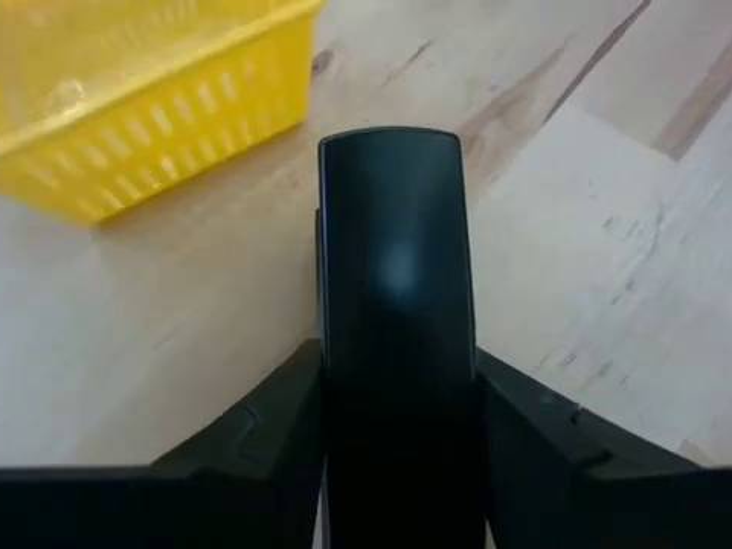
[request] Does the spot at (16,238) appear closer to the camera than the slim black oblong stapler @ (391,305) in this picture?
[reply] nope
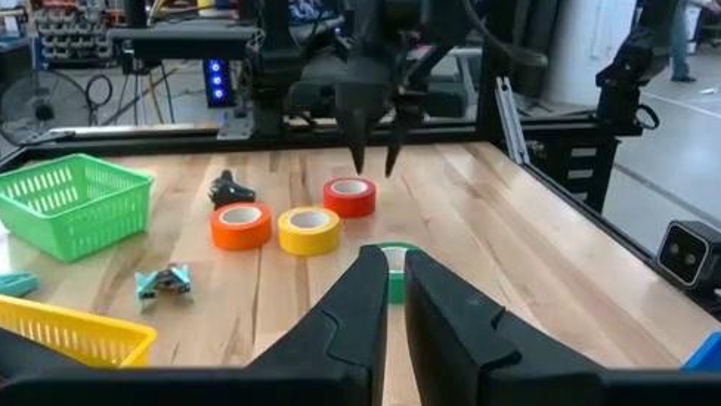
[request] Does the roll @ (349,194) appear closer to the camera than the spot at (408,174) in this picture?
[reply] yep
